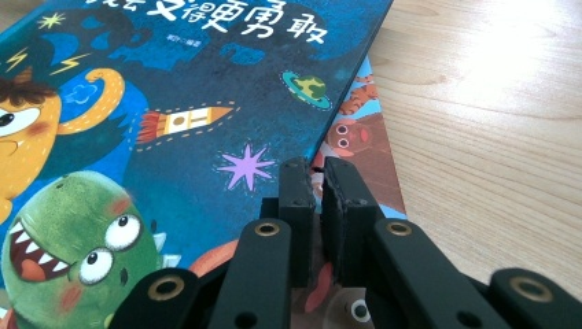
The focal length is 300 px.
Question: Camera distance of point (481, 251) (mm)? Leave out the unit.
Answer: 119

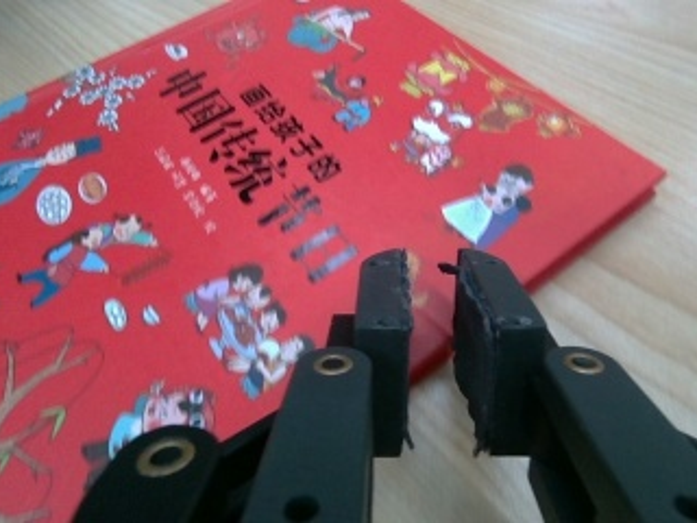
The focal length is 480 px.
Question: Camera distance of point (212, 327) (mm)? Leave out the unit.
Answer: 122

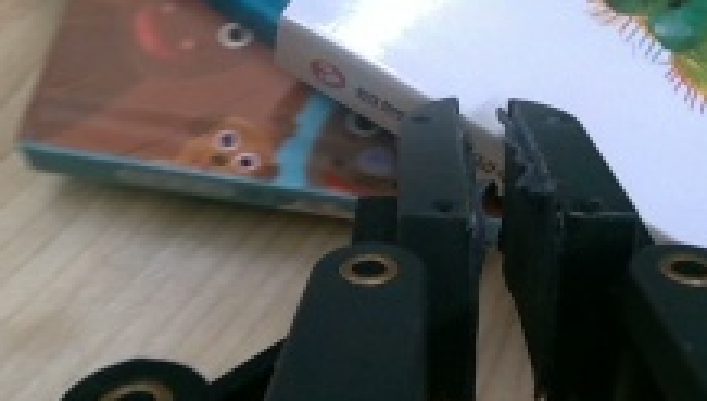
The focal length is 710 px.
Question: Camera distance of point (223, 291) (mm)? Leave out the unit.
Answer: 137

